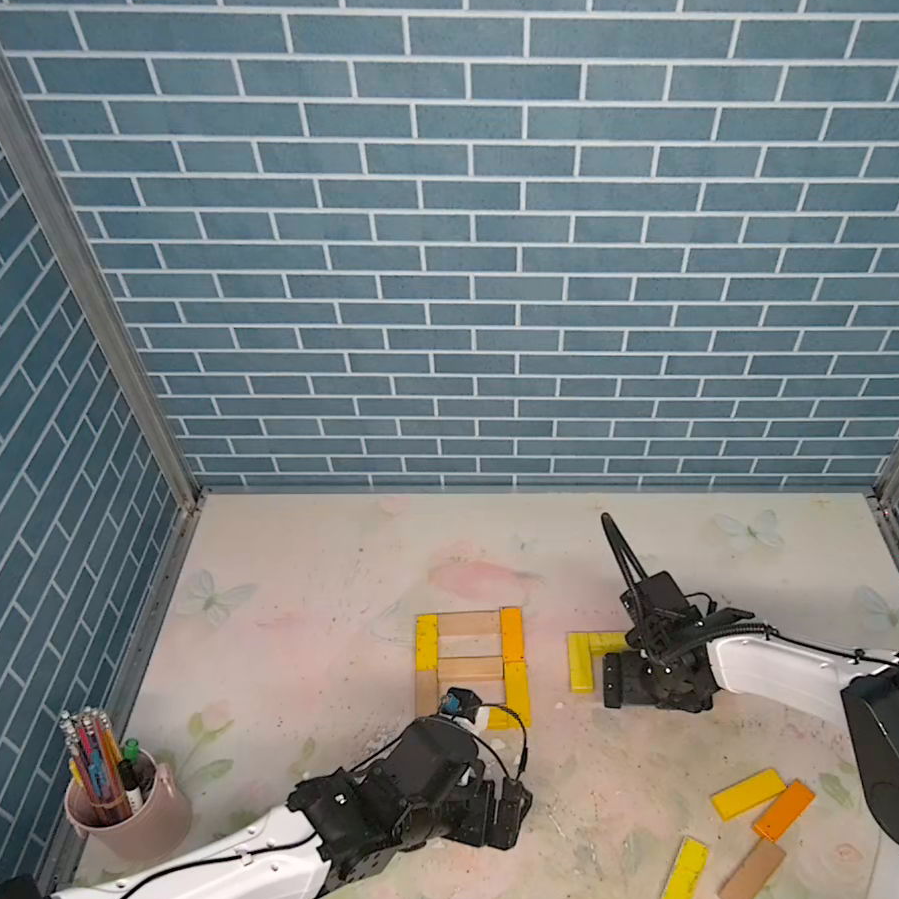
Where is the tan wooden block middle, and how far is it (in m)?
(425, 682), 0.996 m
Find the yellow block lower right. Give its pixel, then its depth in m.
(677, 889), 0.827 m
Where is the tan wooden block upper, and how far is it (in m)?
(451, 624), 1.056 m
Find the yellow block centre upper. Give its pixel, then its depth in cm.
(517, 682), 99.4 cm
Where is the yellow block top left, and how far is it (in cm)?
(427, 627), 105.2 cm
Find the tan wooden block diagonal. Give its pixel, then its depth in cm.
(448, 666), 100.8 cm
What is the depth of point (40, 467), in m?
0.88
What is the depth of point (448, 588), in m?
1.11
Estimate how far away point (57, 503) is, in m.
0.93
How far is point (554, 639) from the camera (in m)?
1.04
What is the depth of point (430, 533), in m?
1.18
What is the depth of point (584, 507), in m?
1.22
